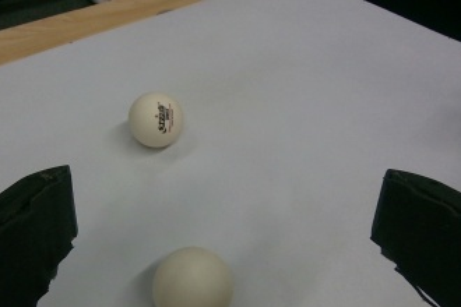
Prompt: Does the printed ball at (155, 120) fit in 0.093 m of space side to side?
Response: Yep.

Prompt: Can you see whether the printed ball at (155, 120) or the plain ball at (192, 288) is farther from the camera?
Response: The printed ball.

